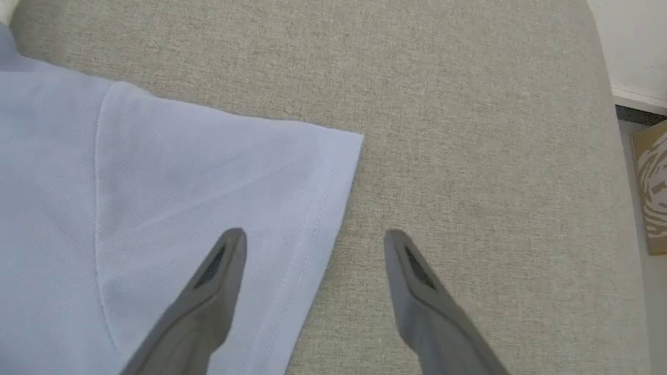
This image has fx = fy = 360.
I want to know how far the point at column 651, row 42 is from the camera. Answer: Maybe 0.567 metres.
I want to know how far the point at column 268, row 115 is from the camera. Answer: Maybe 0.200 metres.
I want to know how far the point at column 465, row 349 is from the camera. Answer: Maybe 0.069 metres.
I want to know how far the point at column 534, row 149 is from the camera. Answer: Maybe 0.242 metres.
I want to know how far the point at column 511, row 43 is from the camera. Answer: Maybe 0.271 metres.
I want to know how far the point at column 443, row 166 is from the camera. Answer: Maybe 0.217 metres.
